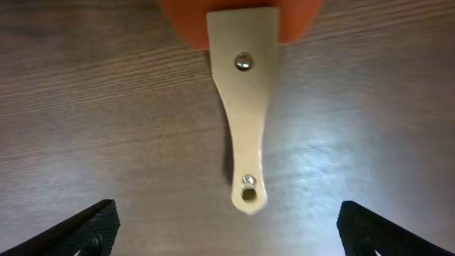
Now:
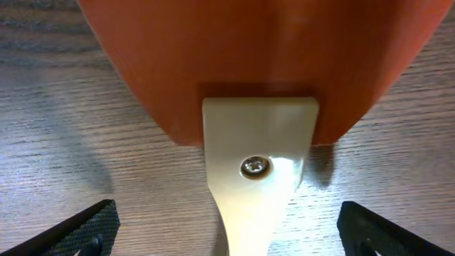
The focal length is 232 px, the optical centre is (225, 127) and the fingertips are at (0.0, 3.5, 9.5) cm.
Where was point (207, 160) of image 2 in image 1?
[211, 56]
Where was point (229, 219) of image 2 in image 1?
[230, 105]
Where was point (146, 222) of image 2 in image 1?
[172, 134]
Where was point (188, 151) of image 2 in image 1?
[201, 67]
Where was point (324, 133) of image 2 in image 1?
[286, 33]
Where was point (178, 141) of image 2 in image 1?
[192, 44]
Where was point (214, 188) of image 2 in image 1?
[217, 79]
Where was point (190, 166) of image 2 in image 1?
[202, 80]
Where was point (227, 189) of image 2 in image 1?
[226, 80]
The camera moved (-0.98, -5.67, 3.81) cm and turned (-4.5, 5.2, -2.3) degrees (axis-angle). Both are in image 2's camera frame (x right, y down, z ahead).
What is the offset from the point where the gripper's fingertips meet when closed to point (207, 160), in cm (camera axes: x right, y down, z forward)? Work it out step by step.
In image 1: (211, 56)
Lens distortion: small
Without the rotation = (211, 56) rotated by (4.5, -5.2, 2.3) degrees = (192, 34)
Shift in y = 34 − 160 = -126 px
Pixels from centre = 34 − 127 = -93 px
Depth = (focal length × move down − pixels from centre × move ahead) ÷ shift = (232 × (-5.67) − (-93) × 3.81) ÷ (-126) = (-1315.44 − (-354.33)) ÷ (-126) = -961.11 ÷ (-126) = 7.6 cm
Right of the camera = (x − centre x) × depth ÷ focal length = (207 − 225) × 7.6 ÷ 232 = -0.6 cm
Down from the camera = (y − centre y) × depth ÷ focal length = (160 − 127) × 7.6 ÷ 232 = 1.1 cm
From the fingertips = (right, down, depth) − fingertips = (-0.6, 1.1, 7.6) − (0.0, 3.5, 9.5) = (-0.6, -2.4, -1.9) cm
Between the fingers? no
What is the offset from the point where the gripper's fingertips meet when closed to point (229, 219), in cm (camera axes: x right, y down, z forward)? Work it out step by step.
In image 1: (230, 105)
Lens distortion: small
Without the rotation = (230, 105) rotated by (4.5, -5.2, 2.3) degrees = (210, 86)
Shift in y = 86 − 219 = -133 px
Pixels from centre = 86 − 127 = -41 px
Depth = (focal length × move down − pixels from centre × move ahead) ÷ shift = (232 × (-5.67) − (-41) × 3.81) ÷ (-133) = (-1315.44 − (-156.21)) ÷ (-133) = -1159.23 ÷ (-133) = 8.7 cm
Right of the camera = (x − centre x) × depth ÷ focal length = (229 − 225) × 8.7 ÷ 232 = 0.1 cm
Down from the camera = (y − centre y) × depth ÷ focal length = (219 − 127) × 8.7 ÷ 232 = 3.4 cm
From the fingertips = (right, down, depth) − fingertips = (0.1, 3.4, 8.7) − (0.0, 3.5, 9.5) = (0.1, -0.1, -0.8) cm
Between the fingers? yes
